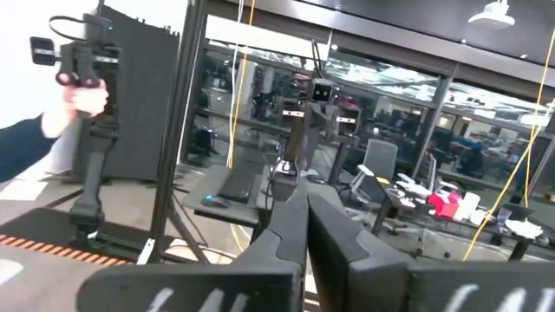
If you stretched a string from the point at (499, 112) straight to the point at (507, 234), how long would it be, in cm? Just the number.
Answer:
210.4
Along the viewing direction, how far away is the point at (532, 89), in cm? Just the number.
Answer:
362.5
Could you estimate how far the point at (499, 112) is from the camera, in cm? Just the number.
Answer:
377.9
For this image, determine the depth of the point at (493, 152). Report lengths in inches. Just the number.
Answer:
152.3
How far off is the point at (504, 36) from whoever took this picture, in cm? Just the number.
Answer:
346.5
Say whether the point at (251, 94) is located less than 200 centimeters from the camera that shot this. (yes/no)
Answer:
no
